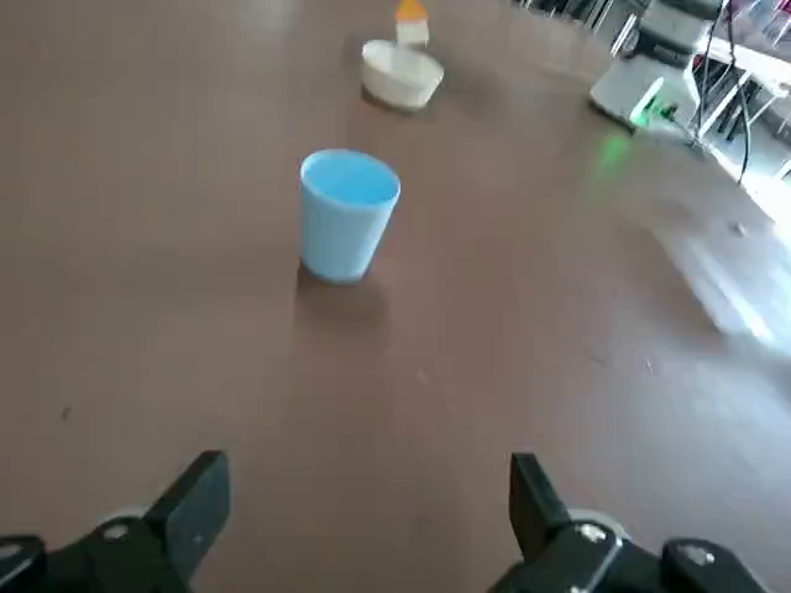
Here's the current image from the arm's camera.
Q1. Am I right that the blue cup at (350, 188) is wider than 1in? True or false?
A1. true

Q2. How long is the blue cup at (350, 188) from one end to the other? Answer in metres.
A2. ~0.11m

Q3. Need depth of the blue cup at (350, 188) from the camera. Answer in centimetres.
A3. ~40cm

